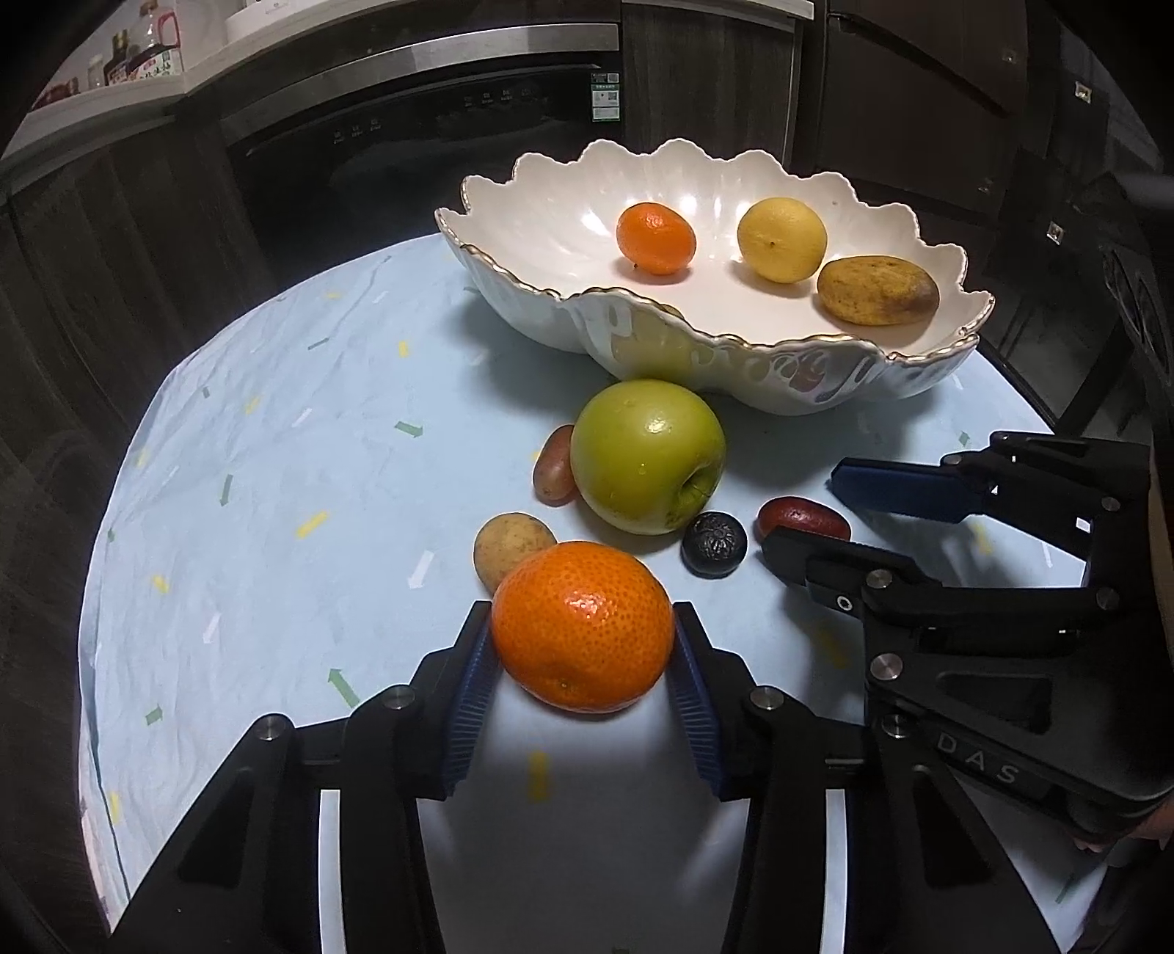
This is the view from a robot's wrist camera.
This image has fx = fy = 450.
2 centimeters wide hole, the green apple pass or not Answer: no
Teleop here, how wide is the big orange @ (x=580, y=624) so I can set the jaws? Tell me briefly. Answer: 4.3 centimeters, roughly.
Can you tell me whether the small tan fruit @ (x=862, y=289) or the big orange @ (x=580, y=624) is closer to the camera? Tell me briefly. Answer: The big orange is closer.
